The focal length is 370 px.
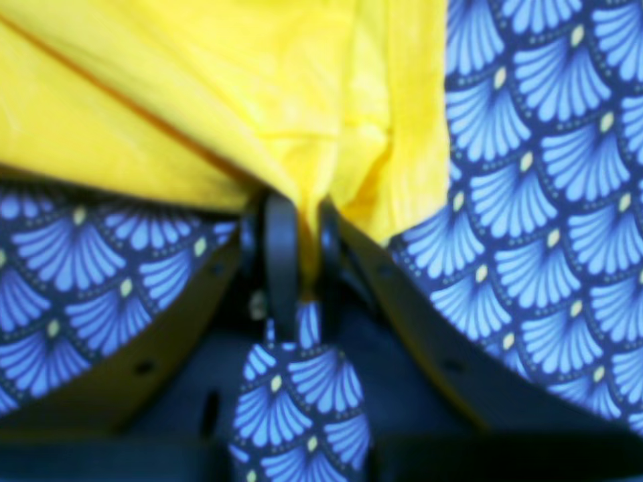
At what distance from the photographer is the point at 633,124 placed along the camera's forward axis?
0.415 ft

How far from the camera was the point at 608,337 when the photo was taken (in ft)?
0.47

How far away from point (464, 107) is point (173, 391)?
0.12 metres

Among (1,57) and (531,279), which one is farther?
(531,279)

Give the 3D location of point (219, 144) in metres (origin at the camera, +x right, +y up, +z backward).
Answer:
(-0.027, 0.026, -0.097)

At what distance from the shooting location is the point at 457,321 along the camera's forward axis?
13.5cm

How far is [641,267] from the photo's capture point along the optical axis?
0.14 metres

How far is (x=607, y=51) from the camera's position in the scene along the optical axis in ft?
0.40

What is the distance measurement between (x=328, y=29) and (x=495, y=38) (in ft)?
0.18

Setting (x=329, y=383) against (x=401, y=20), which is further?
(x=329, y=383)

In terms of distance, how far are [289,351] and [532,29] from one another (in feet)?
0.43

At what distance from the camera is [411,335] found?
64mm

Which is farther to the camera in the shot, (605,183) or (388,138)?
(605,183)

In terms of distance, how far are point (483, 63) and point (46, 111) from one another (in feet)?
0.42

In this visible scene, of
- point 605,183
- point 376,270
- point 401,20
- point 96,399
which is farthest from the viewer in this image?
point 605,183

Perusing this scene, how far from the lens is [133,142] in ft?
0.32

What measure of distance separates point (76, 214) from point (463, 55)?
132mm

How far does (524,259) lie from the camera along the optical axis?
13.3cm

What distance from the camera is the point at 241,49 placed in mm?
98

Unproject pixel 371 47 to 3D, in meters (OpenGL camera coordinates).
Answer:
(0.014, 0.054, -0.104)

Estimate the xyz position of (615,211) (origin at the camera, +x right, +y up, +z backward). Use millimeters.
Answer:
(102, 10, -132)

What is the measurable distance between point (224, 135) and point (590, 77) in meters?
0.12

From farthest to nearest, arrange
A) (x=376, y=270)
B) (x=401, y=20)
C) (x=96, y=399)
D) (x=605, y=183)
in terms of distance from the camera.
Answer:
(x=605, y=183) > (x=401, y=20) > (x=376, y=270) > (x=96, y=399)
